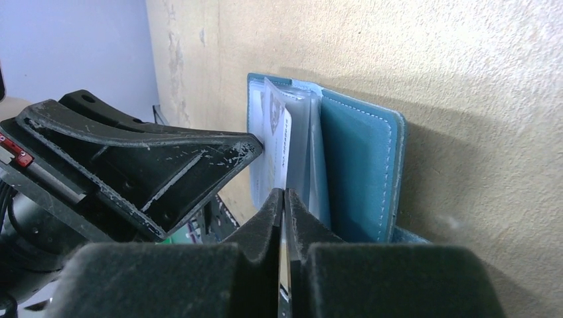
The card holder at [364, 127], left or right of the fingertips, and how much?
32 mm to the right or so.
